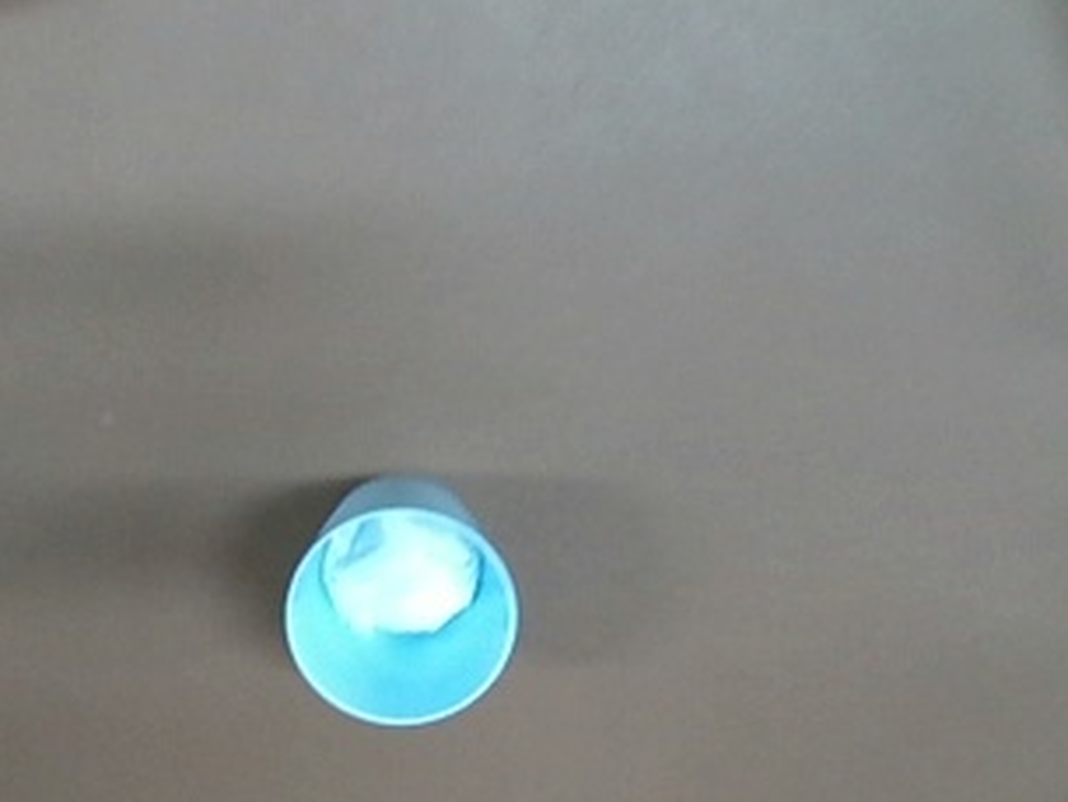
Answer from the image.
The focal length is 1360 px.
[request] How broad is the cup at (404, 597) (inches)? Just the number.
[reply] 3.2
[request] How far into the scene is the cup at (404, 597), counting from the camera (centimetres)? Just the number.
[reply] 50.7
